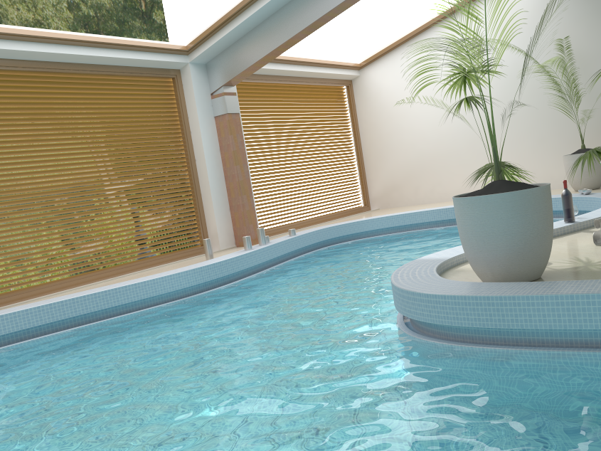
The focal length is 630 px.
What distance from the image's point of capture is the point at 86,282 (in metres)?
8.47

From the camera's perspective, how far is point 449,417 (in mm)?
2923

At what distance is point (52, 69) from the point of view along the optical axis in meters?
8.35

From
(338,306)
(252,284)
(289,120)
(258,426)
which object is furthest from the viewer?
(289,120)

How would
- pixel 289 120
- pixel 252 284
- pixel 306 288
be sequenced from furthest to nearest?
pixel 289 120
pixel 252 284
pixel 306 288

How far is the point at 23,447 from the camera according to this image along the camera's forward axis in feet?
11.0

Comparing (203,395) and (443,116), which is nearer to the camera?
(203,395)

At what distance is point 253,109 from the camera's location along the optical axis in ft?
39.6

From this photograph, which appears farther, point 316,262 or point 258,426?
point 316,262

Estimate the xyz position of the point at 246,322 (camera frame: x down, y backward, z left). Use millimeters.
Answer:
(882, -5700, 491)

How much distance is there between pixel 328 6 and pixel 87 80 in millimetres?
3605

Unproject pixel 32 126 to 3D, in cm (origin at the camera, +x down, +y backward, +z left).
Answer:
(-132, -833, 357)

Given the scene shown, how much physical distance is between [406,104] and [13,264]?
8897 mm

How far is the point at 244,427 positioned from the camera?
3.19 m

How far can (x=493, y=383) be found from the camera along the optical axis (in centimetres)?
328

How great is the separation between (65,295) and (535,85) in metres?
9.46

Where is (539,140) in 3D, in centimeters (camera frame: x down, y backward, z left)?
(-163, -1229, -459)

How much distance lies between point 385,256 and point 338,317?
3.36 metres

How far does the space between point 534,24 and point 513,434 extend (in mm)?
11039

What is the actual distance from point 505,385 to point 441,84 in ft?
35.7

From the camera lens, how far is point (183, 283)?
7579 mm

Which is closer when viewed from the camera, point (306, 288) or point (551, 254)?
point (551, 254)

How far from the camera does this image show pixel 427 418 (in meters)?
2.95
